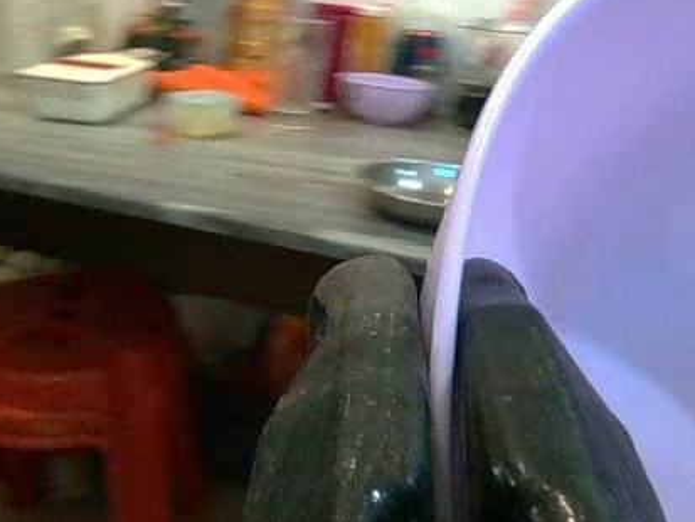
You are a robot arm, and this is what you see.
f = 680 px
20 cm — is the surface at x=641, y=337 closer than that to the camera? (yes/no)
Yes
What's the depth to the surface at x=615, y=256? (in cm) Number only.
12.6
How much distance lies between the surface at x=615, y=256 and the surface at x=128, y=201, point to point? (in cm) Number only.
52.8
